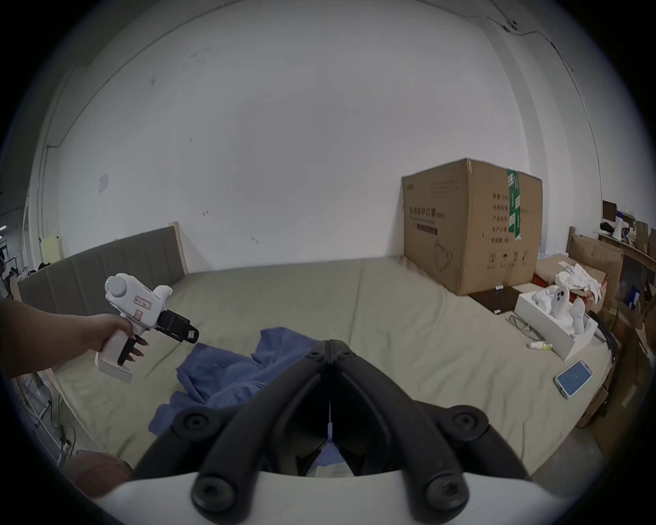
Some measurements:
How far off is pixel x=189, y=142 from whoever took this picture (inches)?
36.7 in.
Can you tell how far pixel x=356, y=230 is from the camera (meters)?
1.134 m.
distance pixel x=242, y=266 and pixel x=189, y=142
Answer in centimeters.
97.0 cm.
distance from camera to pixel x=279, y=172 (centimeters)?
102.8 cm.
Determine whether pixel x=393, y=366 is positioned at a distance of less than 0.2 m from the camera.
No.
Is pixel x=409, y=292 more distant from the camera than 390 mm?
Yes.
